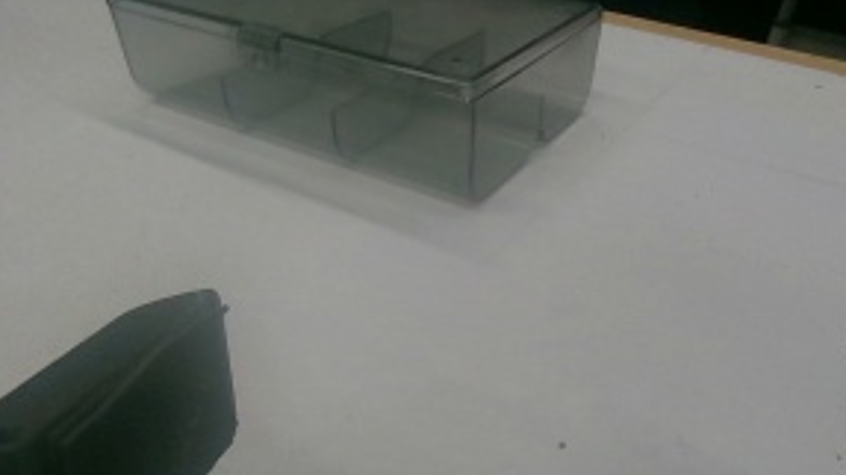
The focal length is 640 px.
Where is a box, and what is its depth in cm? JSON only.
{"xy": [355, 63], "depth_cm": 22.8}
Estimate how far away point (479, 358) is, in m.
0.180
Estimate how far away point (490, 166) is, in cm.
24.3
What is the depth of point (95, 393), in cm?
6.1
